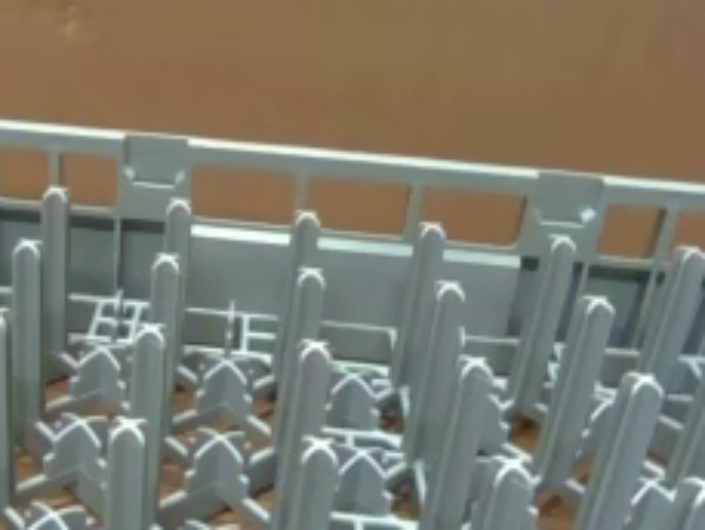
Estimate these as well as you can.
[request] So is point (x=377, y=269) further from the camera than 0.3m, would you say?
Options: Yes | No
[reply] Yes
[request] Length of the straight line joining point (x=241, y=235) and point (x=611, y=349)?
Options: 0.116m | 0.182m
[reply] 0.182m
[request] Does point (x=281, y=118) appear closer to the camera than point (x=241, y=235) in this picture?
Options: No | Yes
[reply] No
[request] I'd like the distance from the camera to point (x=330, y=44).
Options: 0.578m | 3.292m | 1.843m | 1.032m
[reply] 0.578m
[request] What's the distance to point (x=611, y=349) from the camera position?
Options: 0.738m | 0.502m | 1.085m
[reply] 0.502m
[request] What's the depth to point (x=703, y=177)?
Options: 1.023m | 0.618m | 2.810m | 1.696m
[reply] 0.618m
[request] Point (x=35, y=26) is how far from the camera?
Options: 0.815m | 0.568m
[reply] 0.568m
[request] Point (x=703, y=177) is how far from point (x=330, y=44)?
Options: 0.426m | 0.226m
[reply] 0.226m
